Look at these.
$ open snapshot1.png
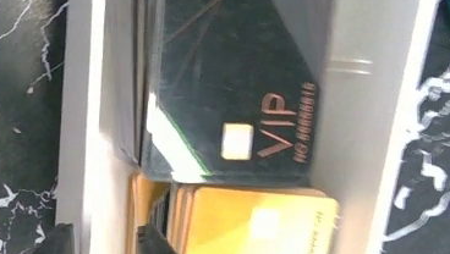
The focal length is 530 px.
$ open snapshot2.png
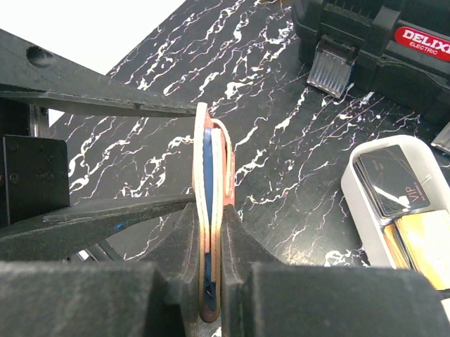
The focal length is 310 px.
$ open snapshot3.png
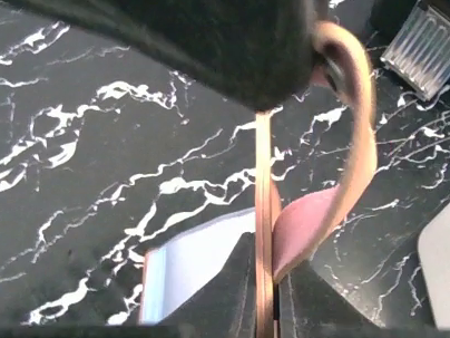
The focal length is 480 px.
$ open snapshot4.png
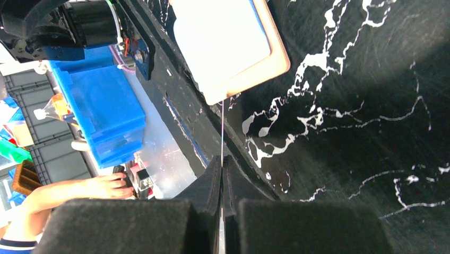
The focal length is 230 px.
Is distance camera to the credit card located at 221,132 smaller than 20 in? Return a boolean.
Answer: true
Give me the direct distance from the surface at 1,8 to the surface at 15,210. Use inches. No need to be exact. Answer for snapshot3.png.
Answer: 8
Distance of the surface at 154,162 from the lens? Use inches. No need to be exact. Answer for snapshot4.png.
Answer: 22
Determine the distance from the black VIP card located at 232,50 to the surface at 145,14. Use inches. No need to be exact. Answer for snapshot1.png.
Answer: 1
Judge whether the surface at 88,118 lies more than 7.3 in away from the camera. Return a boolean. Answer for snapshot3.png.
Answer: true
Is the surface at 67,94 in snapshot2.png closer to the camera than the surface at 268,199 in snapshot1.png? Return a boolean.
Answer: true
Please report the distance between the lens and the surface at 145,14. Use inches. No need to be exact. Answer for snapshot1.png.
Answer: 6
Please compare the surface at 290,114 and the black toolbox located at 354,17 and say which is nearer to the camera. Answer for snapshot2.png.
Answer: black toolbox located at 354,17
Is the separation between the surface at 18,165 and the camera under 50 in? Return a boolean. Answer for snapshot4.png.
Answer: false
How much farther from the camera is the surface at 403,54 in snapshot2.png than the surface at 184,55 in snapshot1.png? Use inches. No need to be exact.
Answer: 10
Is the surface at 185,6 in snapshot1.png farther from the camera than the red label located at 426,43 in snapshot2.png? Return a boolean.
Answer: false
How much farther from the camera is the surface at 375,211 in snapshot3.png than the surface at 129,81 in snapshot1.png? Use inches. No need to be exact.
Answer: 9
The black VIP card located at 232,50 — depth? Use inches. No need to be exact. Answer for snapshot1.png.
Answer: 6
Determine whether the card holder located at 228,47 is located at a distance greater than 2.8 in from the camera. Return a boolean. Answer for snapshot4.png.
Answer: true
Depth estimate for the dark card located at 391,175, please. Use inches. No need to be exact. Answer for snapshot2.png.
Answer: 16
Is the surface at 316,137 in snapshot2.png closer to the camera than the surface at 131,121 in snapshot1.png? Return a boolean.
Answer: false
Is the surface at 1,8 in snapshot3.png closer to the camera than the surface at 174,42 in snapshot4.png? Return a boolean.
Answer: false
